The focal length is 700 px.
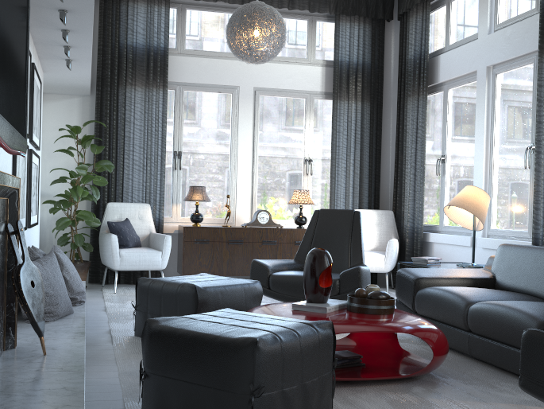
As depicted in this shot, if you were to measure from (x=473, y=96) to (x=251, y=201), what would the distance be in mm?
2476

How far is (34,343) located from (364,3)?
221 inches

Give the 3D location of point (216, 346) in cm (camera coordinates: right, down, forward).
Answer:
(-20, 50, 246)

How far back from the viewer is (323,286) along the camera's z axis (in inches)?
145

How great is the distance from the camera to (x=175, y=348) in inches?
101

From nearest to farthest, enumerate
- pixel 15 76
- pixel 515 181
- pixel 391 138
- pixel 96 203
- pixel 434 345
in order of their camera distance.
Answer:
pixel 15 76 < pixel 434 345 < pixel 515 181 < pixel 96 203 < pixel 391 138

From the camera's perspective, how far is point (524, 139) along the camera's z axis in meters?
5.72

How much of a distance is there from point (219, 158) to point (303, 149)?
36.6 inches

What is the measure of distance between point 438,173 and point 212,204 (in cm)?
232

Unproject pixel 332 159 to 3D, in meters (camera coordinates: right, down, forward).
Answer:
(0.64, -0.48, 7.58)

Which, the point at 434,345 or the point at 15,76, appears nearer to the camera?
the point at 15,76

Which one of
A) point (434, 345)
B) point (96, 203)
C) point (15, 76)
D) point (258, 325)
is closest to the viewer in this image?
point (15, 76)

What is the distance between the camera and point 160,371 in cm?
259

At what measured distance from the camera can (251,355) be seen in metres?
2.38

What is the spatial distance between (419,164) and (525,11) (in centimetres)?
186

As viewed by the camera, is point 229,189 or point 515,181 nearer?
point 515,181

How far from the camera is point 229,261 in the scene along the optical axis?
6.93m

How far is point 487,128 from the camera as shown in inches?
244

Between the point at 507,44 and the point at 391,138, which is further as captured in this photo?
the point at 391,138

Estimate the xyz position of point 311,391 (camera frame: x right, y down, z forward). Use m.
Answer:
(0.15, 0.70, 2.64)

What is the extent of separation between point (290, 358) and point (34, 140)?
3.00 metres

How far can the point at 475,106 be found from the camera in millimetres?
6452

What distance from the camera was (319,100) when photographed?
771 centimetres
